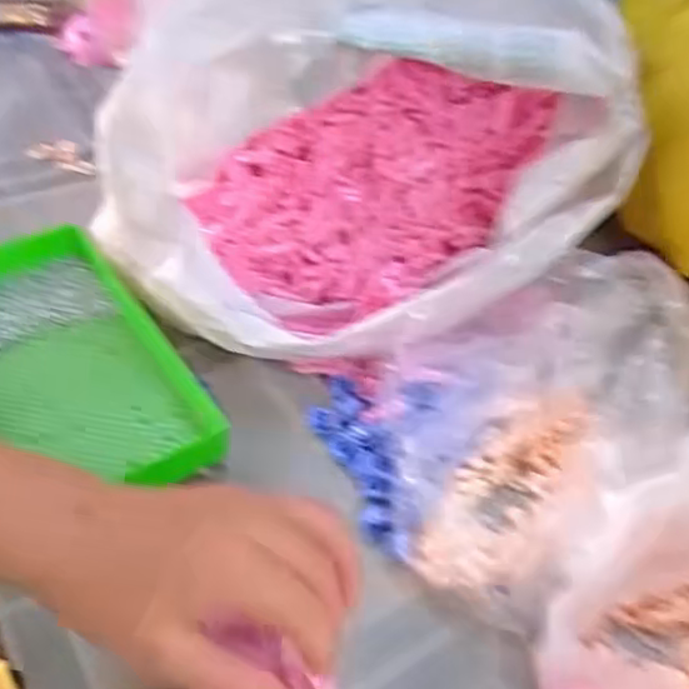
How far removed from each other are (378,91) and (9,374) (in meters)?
0.383

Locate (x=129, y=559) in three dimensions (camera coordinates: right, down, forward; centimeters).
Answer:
(-8.3, 8.4, 30.4)

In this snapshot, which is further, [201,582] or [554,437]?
[554,437]

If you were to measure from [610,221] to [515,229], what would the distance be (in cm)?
7.6

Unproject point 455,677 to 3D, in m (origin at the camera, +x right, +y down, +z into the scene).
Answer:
(0.060, 0.178, 0.407)

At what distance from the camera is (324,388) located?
0.555m

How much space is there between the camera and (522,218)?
1.908ft

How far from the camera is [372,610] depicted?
44.0 cm

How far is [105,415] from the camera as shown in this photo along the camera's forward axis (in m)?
0.521

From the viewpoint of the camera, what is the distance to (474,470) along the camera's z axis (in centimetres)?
50.1

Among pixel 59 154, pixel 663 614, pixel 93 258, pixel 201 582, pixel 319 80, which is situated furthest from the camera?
pixel 59 154

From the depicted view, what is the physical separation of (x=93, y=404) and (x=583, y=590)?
1.103 ft

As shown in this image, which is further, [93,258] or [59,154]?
[59,154]

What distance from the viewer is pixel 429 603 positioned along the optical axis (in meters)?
0.441

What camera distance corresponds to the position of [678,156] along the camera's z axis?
1.910 ft

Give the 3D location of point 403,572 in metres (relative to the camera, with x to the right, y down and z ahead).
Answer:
(0.035, 0.135, 0.453)

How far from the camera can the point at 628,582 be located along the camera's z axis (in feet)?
1.389

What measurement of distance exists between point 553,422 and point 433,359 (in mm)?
92

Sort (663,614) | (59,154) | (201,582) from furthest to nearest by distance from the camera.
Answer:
(59,154) → (663,614) → (201,582)

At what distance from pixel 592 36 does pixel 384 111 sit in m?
0.189

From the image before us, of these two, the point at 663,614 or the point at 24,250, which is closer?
the point at 663,614

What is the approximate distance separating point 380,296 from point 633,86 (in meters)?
0.251

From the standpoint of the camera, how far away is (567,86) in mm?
537
